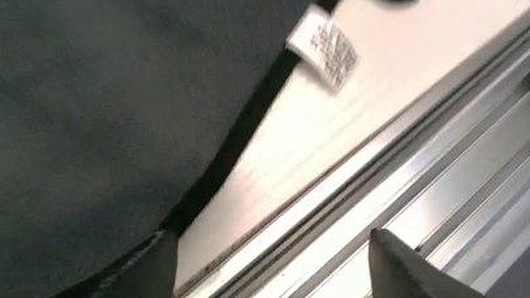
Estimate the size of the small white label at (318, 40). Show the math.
Real size ≈ 3.2 cm
Endpoints: (300, 23), (351, 71)
Size in pixels = sqrt((351 - 300)^2 + (71 - 23)^2) = 70 px
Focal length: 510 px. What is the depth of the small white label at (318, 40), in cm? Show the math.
Depth = focal length * real size / size in pixels = 510 * 3.2 / 70 = 23.3 cm
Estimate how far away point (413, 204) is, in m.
0.248
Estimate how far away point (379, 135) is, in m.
0.242
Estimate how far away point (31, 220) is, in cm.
18.4
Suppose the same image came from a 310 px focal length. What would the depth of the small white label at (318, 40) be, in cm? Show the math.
Depth = focal length * real size / size in pixels = 310 * 3.2 / 70 = 14.2 cm
